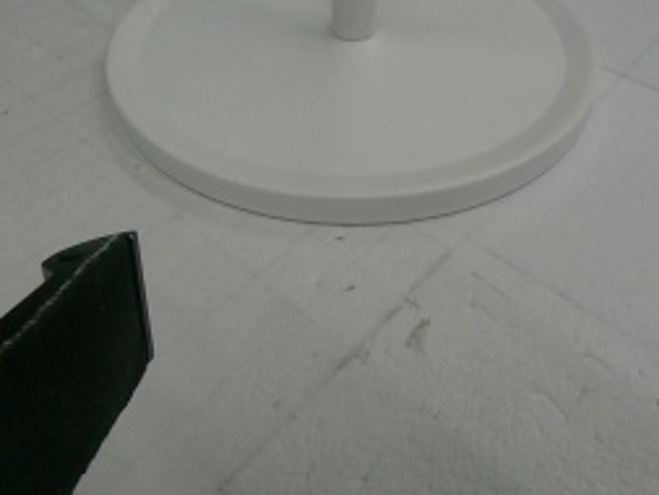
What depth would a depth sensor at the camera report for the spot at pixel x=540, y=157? 19.0 cm
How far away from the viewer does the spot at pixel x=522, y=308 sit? 16.1 cm
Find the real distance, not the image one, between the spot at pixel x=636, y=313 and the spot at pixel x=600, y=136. 8.0 cm
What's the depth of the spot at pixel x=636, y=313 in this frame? 15.8 cm
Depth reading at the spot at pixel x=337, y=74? 22.0 cm
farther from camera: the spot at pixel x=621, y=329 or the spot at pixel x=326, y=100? The spot at pixel x=326, y=100
